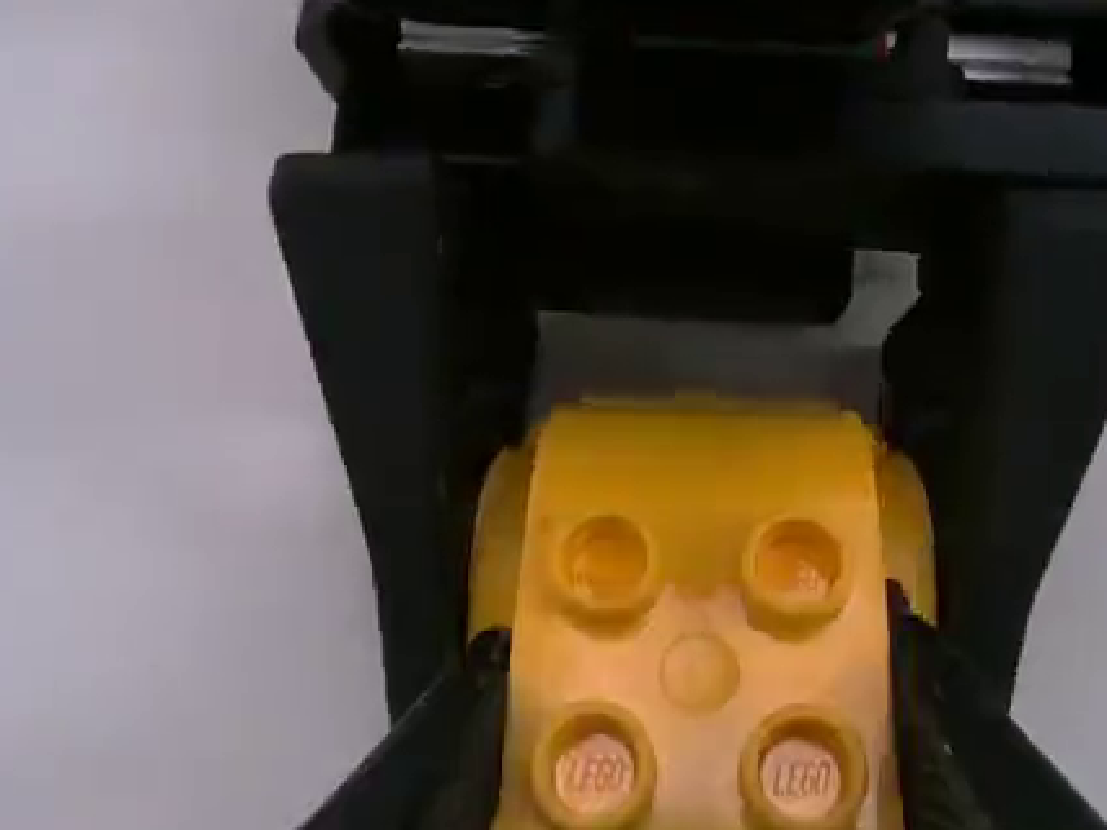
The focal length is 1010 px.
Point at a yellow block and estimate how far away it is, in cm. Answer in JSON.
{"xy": [694, 608], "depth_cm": 8.8}
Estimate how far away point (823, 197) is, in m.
0.11
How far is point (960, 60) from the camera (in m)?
0.11
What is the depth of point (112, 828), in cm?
12.9
